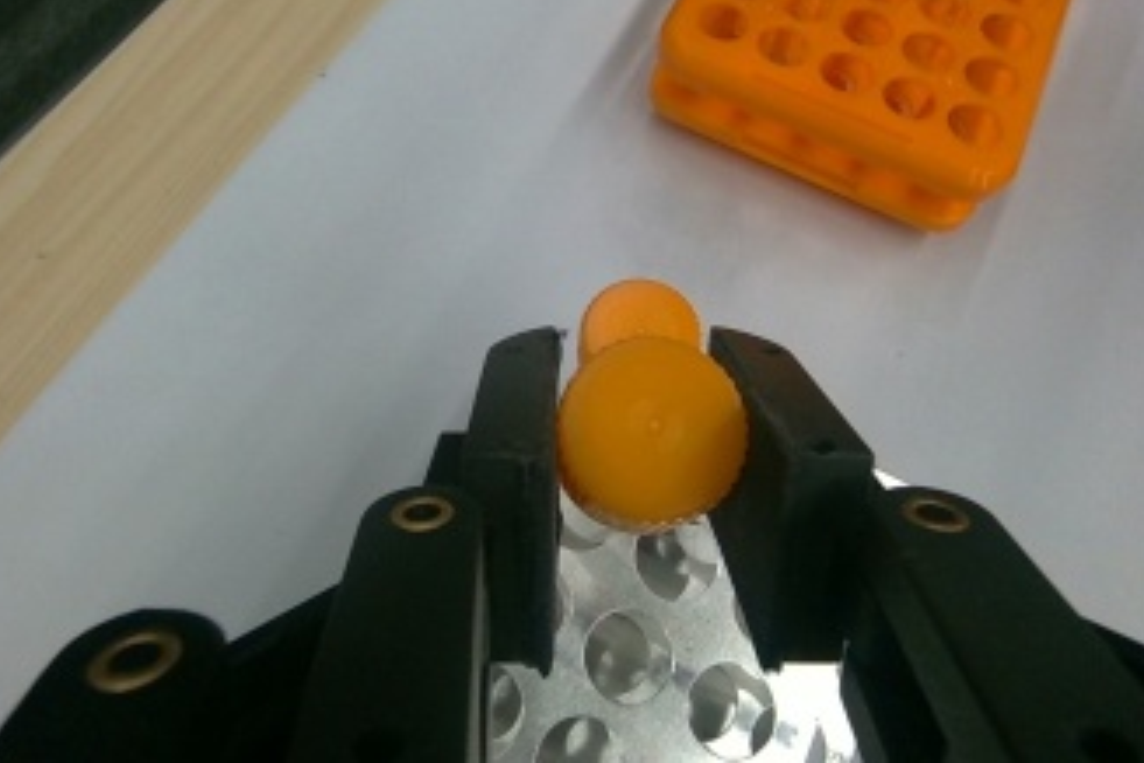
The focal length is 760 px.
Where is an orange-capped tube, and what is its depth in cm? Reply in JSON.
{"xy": [652, 435], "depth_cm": 8.3}
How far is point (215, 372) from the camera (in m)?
0.254
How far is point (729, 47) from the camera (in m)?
0.252
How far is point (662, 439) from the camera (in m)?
0.083
